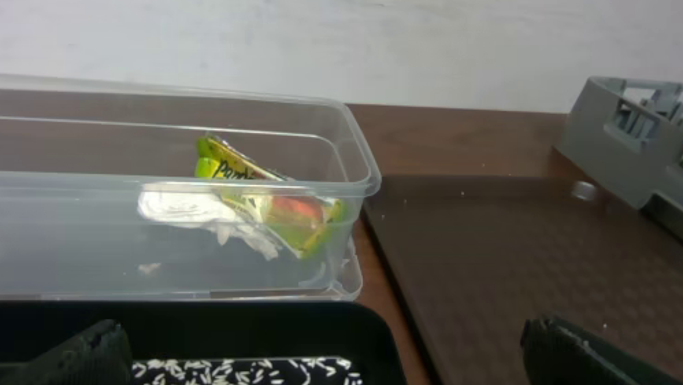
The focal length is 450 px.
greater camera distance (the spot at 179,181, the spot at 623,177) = the spot at 623,177
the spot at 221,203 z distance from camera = 25.9 centimeters
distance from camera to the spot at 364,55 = 60.2 centimeters
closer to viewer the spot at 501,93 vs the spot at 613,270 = the spot at 613,270
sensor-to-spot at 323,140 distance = 36.6 centimeters
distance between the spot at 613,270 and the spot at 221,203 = 35.1 centimeters
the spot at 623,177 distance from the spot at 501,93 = 23.2 centimeters
